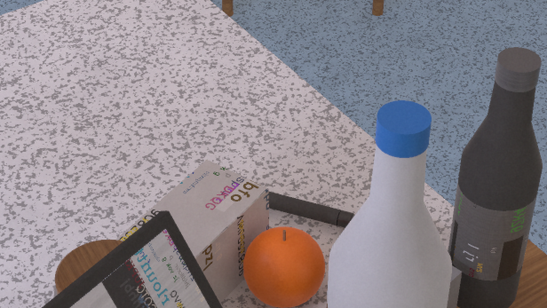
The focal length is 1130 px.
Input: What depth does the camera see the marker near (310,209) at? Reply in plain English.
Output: About 98.7 cm from the camera.
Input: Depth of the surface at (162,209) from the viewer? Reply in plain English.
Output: I'd say 89.5 cm.
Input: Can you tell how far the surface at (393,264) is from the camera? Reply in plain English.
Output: 66.2 cm from the camera.
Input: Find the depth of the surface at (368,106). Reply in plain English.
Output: The surface at (368,106) sits about 258.4 cm away.
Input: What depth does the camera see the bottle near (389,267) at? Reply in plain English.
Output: Approximately 66.3 cm.
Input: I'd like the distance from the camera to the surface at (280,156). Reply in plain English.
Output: Looks like 106.1 cm.
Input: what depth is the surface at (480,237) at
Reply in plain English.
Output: The camera is 85.9 cm from the surface at (480,237).
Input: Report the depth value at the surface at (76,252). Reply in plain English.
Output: Around 79.8 cm.
